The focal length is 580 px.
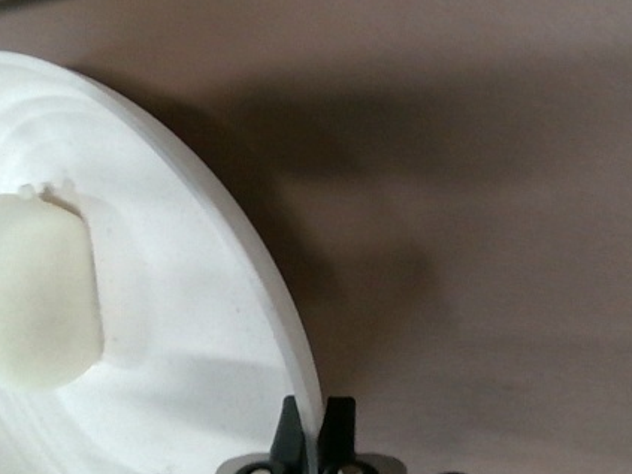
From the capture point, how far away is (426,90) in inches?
5.54

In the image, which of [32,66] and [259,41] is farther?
[32,66]

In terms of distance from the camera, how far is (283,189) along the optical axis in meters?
0.170

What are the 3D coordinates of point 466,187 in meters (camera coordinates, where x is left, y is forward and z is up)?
(-0.038, 0.145, 0.013)

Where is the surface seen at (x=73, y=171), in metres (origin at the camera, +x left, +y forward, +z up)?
(0.082, 0.201, 0.022)

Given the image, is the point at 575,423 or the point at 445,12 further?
the point at 575,423

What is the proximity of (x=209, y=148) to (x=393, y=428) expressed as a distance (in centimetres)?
10.4

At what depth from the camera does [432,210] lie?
151 millimetres

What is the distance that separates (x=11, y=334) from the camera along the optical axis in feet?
0.633

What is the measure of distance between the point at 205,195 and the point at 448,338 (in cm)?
7.8

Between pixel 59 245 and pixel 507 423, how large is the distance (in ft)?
0.519

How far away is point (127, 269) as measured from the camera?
0.206m

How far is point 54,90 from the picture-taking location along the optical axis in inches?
7.33

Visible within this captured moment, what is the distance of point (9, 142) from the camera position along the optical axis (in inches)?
8.30

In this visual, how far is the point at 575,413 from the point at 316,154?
0.328 ft

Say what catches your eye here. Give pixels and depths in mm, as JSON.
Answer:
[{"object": "bun", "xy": [12, 290], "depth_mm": 194}, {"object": "plate", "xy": [177, 307], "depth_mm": 200}]

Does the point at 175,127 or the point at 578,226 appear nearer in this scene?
the point at 578,226

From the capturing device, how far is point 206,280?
0.188m
